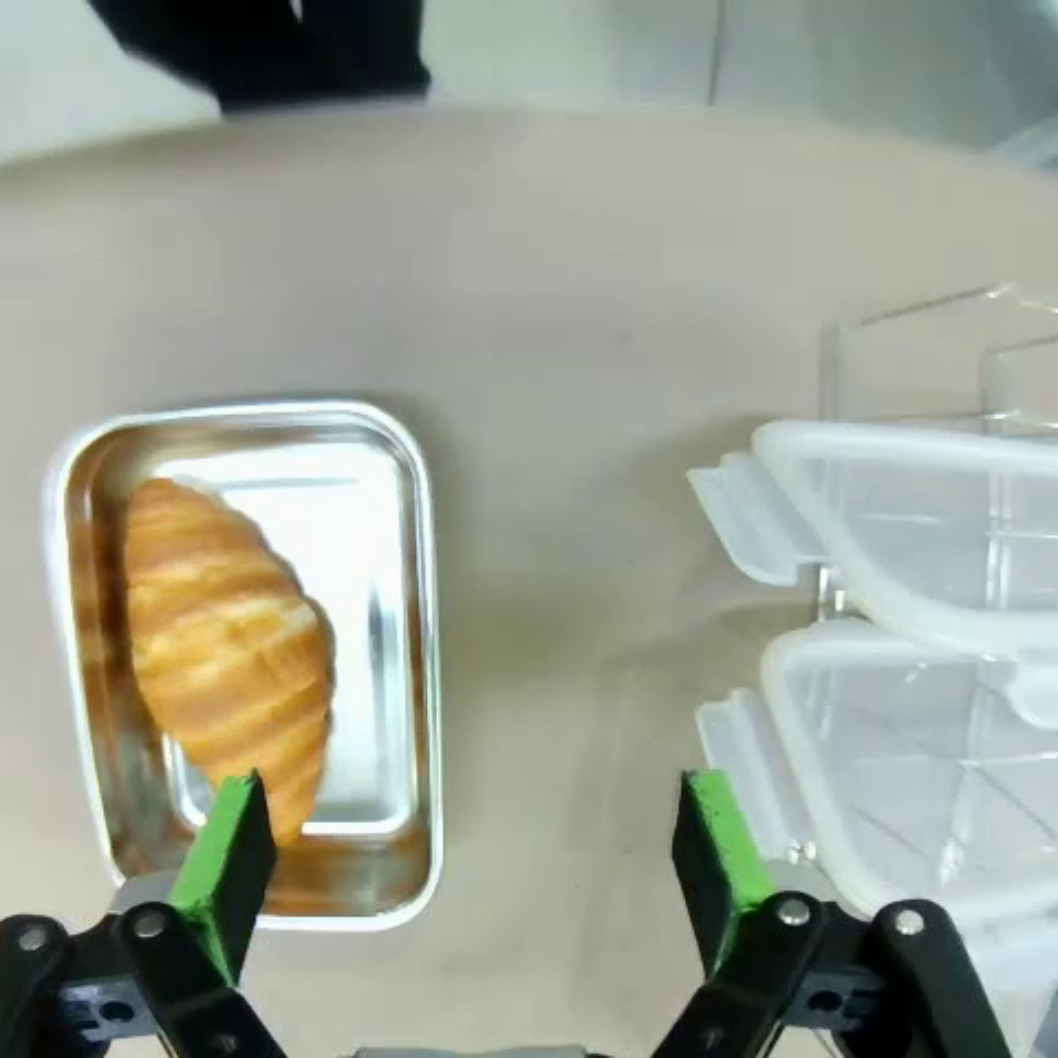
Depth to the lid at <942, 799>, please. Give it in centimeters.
30.6 cm.
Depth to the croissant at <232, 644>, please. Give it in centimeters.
26.8 cm.
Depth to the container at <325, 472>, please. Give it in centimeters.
29.7 cm.
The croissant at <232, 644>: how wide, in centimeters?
7.0 cm.
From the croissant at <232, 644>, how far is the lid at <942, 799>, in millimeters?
322 mm.
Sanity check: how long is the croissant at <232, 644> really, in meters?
0.116 m.
